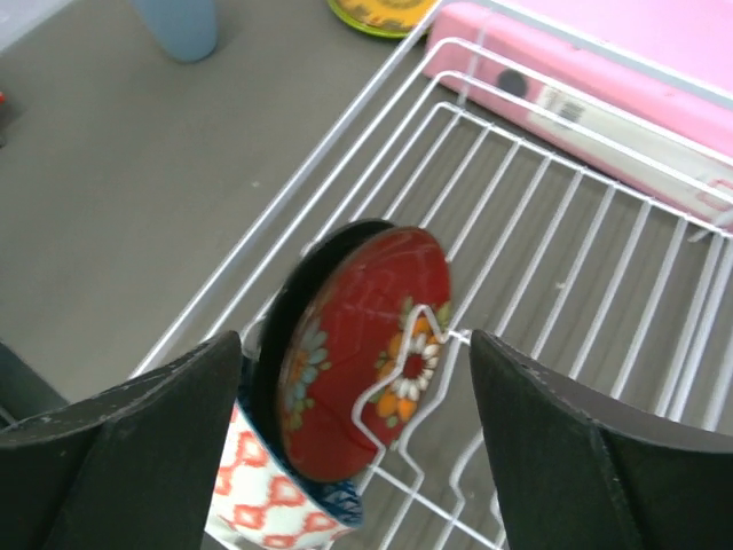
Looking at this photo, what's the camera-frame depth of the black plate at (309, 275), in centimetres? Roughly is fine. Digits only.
22
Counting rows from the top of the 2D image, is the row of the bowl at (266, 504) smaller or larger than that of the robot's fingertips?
larger
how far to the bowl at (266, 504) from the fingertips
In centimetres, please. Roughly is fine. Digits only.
10
